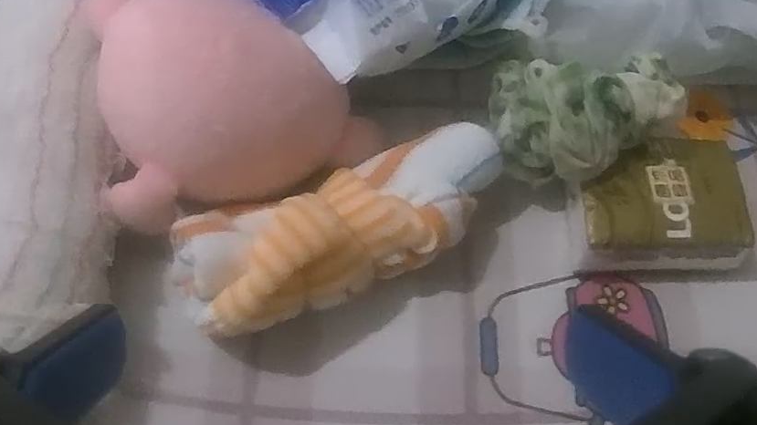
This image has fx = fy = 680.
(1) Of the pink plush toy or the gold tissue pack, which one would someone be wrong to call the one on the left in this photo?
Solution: the gold tissue pack
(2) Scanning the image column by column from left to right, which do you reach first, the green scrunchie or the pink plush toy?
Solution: the pink plush toy
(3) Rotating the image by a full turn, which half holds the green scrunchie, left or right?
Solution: right
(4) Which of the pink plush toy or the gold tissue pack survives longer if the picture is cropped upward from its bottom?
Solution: the pink plush toy
